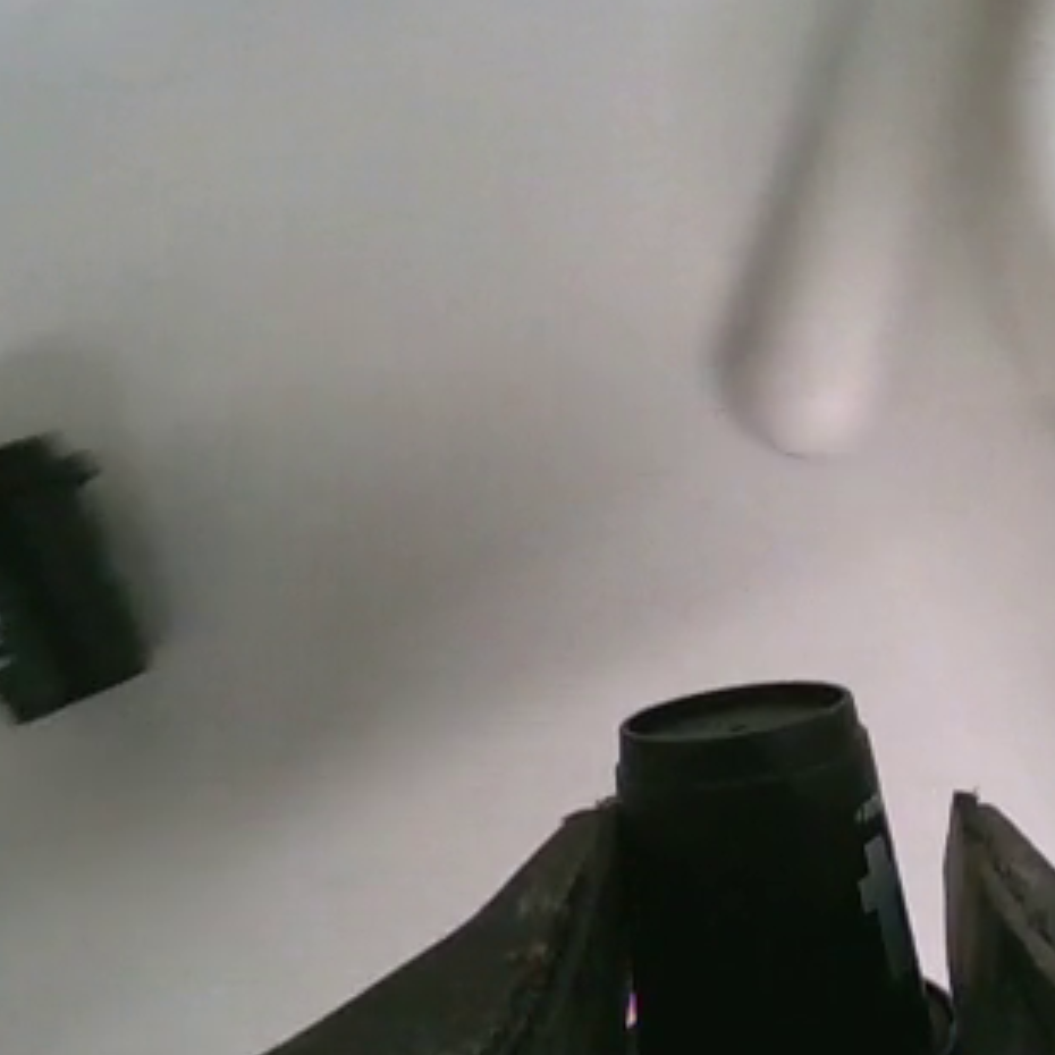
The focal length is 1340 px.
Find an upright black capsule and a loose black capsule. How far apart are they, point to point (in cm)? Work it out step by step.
Upright black capsule: at (770, 913), depth ≈ 12.8 cm
Loose black capsule: at (11, 573), depth ≈ 21.0 cm
Offset across the image ≈ 12.3 cm
Depth offset = 21.0 - 12.8 = 8.2 cm
Distance = sqrt(offset across the image^2 + depth offset^2) = sqrt(12.3^2 + 8.2^2) = 14.8 cm
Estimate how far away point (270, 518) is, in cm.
23.9
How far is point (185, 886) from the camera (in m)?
0.23
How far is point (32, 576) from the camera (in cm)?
21.0
